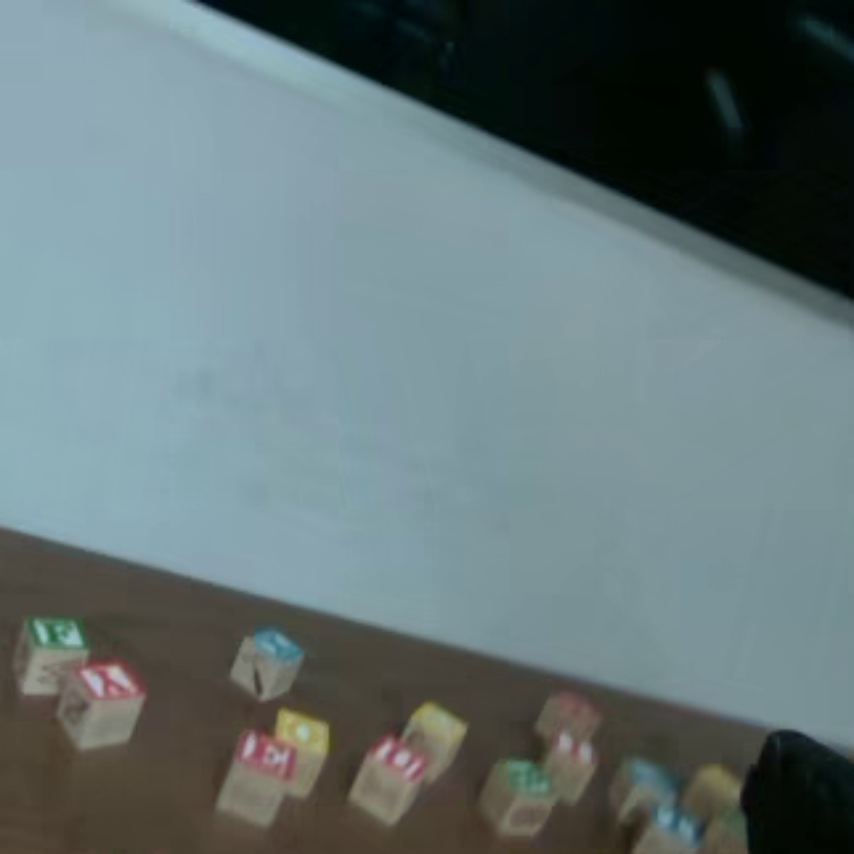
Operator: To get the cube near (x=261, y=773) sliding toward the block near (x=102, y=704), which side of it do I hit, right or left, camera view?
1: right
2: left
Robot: 1
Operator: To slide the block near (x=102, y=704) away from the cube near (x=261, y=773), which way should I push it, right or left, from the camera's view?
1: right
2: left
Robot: 2
